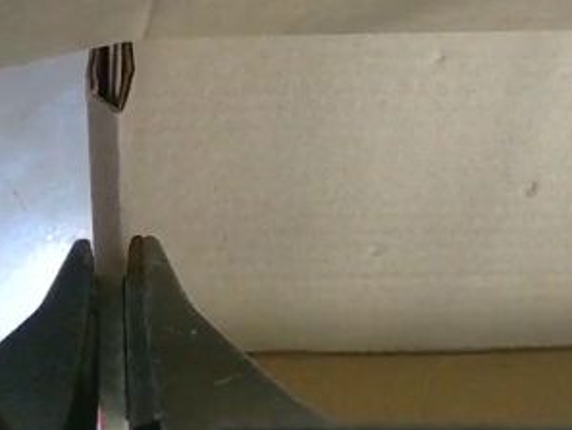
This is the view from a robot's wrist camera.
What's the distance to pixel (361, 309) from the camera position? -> around 22.2 cm
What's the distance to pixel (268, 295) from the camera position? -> around 21.3 cm
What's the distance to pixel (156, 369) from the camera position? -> around 9.0 cm
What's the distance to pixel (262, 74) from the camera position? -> around 18.2 cm
